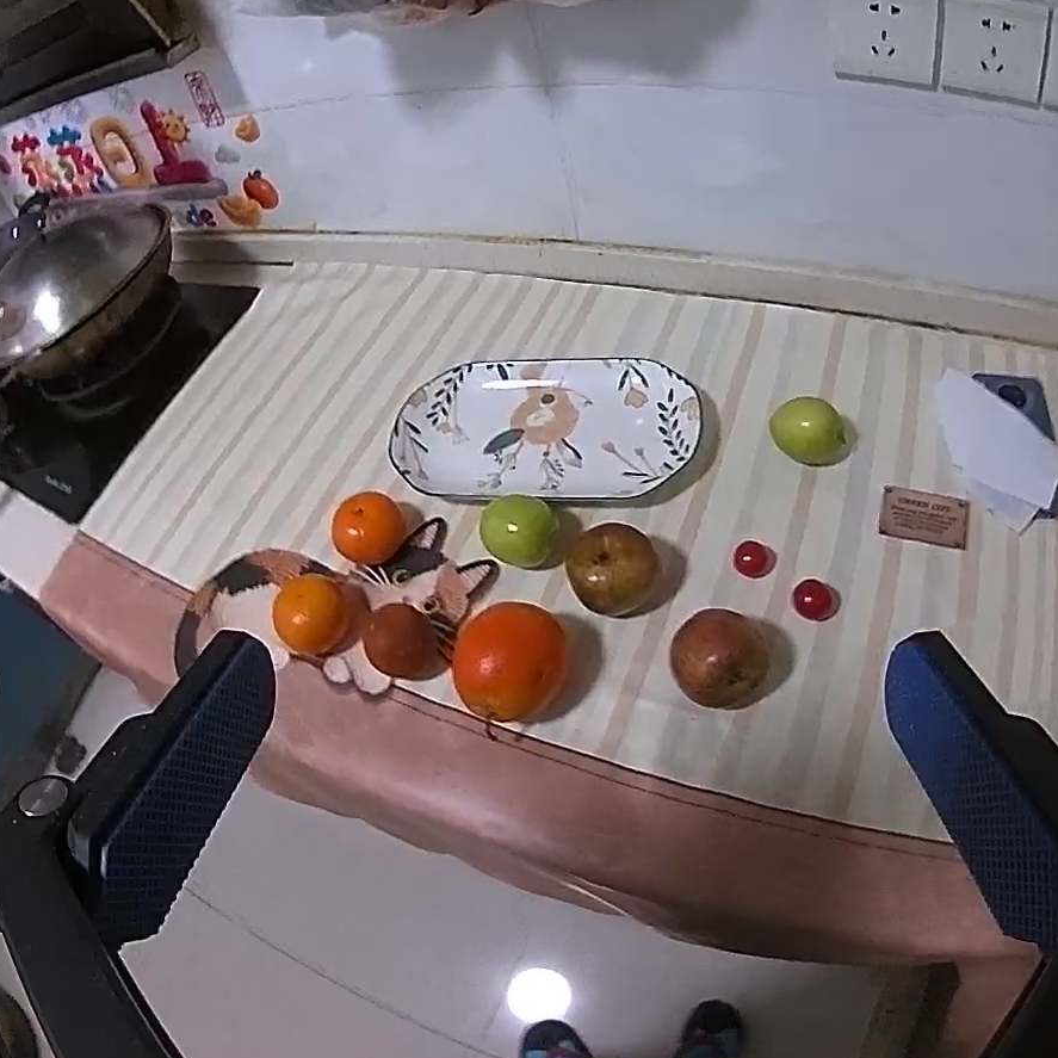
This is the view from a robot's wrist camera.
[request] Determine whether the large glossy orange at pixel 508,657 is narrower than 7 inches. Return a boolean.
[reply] True
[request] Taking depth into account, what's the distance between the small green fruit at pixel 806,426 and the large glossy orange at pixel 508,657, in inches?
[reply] About 11.4 inches, straight-line.
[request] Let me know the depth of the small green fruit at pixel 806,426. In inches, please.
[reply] I'd say 22.1 inches.
